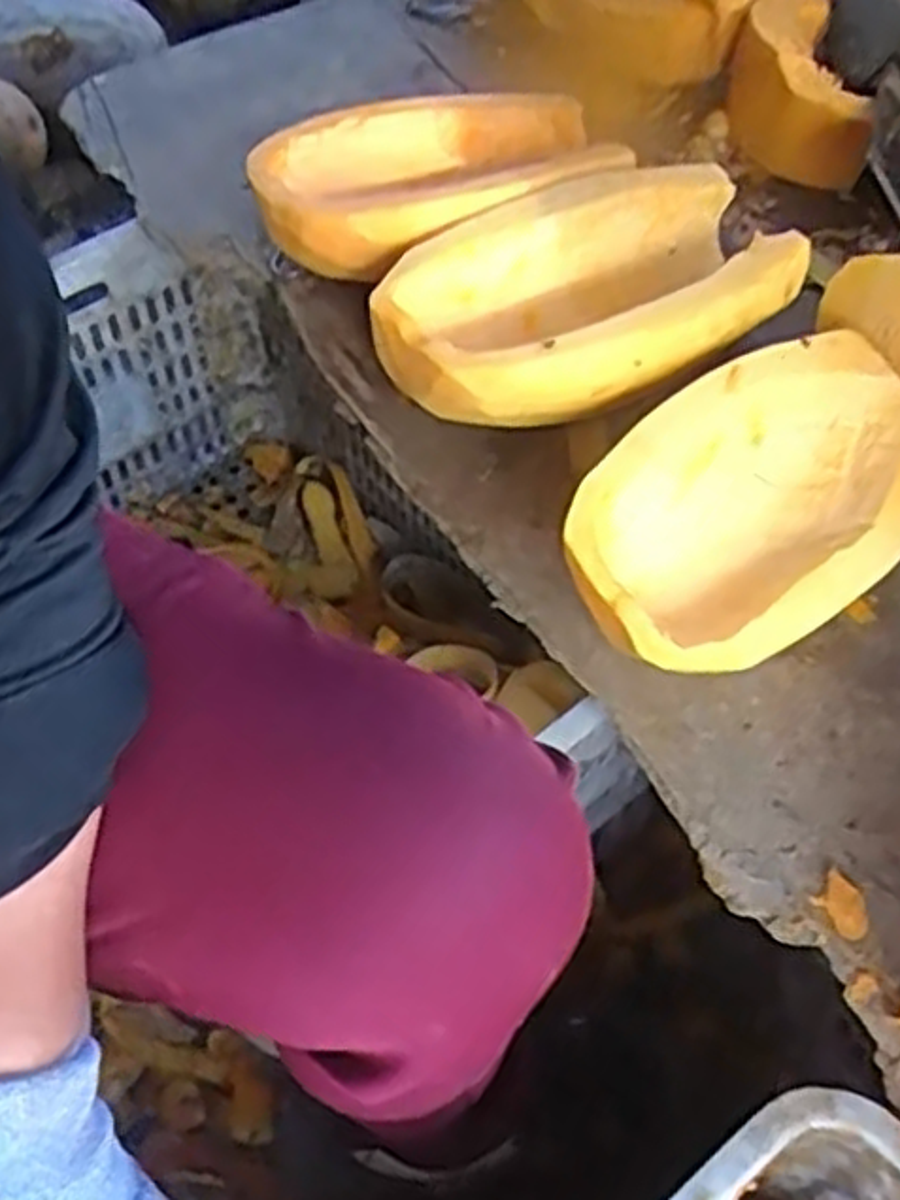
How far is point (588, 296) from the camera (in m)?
0.663
